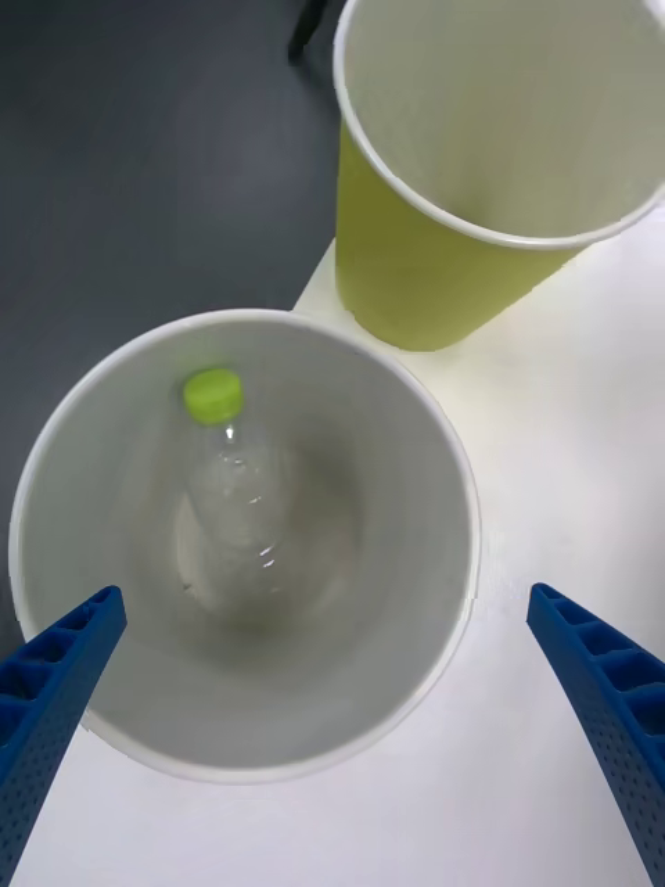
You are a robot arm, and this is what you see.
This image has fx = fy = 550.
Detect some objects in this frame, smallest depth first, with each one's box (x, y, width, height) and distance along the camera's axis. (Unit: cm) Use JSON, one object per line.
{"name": "white paper cup", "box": [10, 310, 469, 472], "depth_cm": 29.4}
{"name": "clear plastic bottle", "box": [183, 369, 108, 252], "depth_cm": 43.6}
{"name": "yellow-green paper cup", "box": [334, 0, 331, 351], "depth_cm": 44.1}

